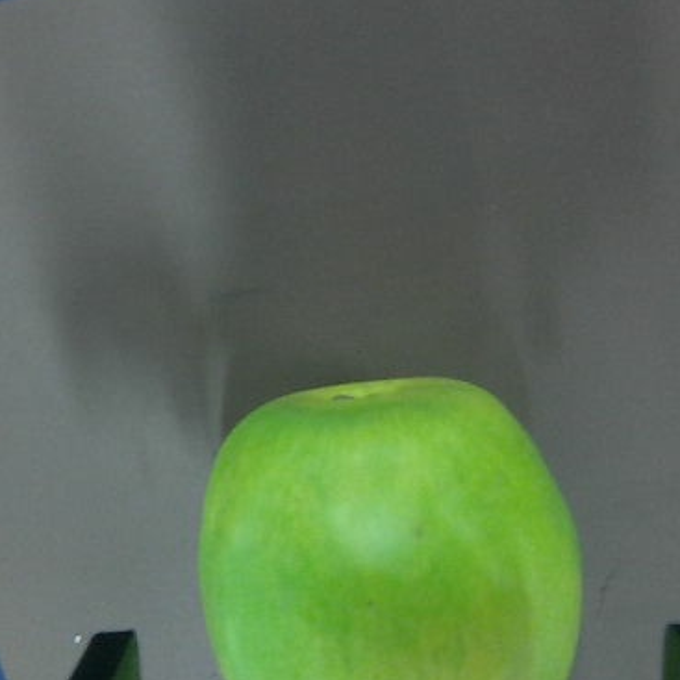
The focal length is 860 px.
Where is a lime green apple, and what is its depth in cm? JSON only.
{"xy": [391, 547], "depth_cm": 16.1}
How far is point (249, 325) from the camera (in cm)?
21.4
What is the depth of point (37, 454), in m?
0.220
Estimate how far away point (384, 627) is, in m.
0.161
